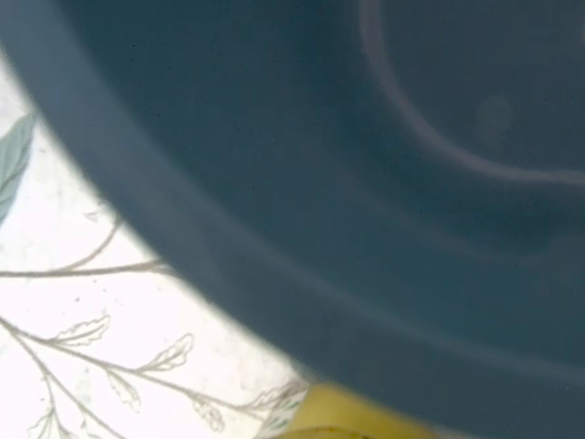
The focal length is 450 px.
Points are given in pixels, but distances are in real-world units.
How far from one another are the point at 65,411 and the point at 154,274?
43 mm

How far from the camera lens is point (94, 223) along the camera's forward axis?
125 mm

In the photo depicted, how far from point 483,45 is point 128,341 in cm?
10.4

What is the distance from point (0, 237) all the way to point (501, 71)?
126mm

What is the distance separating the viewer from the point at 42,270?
0.432ft

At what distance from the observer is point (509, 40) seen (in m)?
0.078

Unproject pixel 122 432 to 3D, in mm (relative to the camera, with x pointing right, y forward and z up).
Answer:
(-40, 125, -50)

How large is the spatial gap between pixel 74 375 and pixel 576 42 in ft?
0.448

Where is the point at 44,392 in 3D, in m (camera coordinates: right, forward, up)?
(-0.060, 0.133, -0.041)

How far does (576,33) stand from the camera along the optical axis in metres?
0.073

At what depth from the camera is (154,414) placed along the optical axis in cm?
12.2

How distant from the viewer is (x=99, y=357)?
4.98 inches

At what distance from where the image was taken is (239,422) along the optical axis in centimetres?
11.3

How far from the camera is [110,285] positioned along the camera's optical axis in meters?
0.124

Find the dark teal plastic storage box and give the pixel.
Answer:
(212, 237)
